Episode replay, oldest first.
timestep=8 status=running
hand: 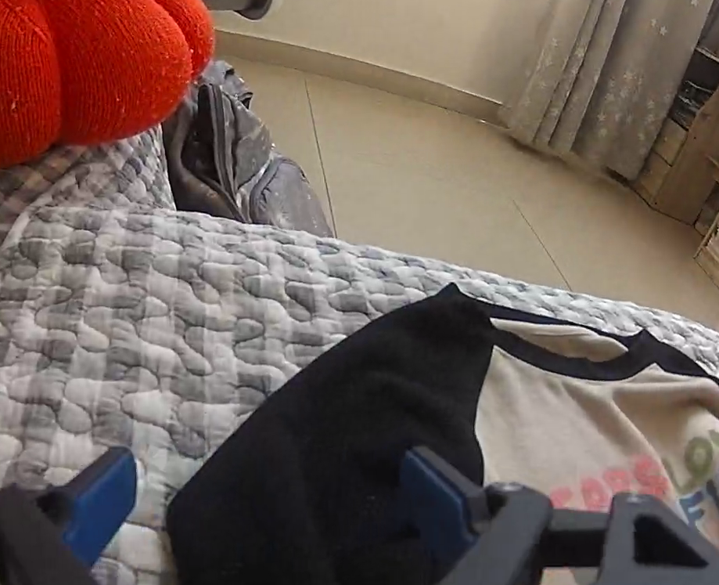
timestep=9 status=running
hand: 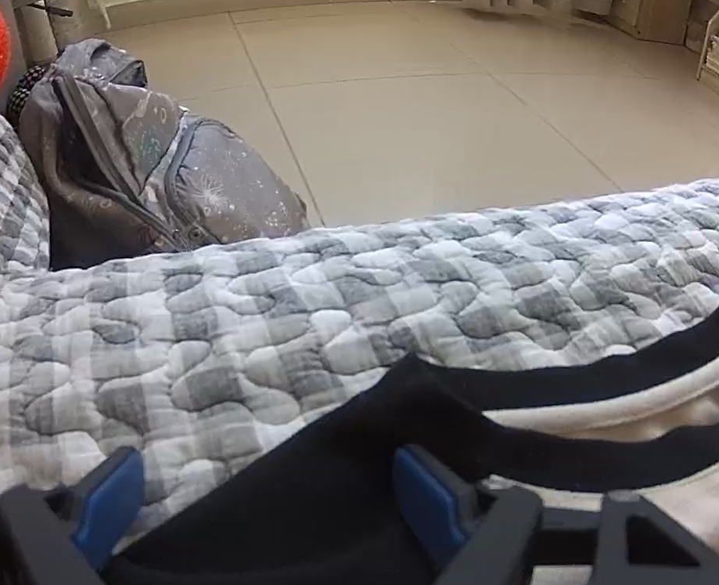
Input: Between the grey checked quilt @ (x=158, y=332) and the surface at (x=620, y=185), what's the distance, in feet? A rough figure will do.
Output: Around 4 ft.
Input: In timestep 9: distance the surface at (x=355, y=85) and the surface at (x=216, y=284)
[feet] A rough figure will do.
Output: About 4 ft.
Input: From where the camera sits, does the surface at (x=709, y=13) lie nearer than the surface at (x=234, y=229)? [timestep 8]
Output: no
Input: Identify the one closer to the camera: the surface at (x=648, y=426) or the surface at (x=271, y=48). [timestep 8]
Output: That would be the surface at (x=648, y=426).
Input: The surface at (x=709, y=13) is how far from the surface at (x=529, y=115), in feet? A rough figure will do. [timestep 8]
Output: Just about 3 ft.
